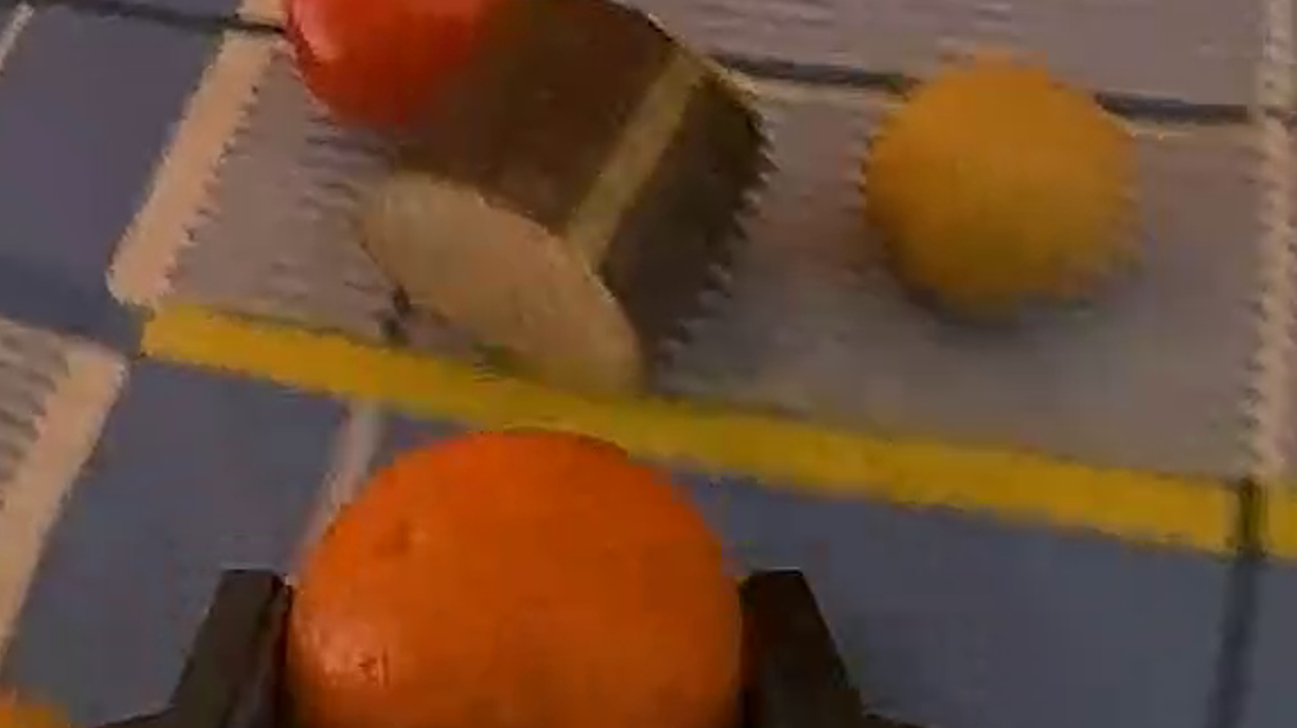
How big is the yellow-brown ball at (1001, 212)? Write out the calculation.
Real size ≈ 2.7 cm
Edge pixels: (1001, 53), (1001, 323)
Apparent size = 323 − 53 = 270 px
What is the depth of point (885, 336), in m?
0.141
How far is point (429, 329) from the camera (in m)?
0.156
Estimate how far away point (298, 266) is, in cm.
16.5
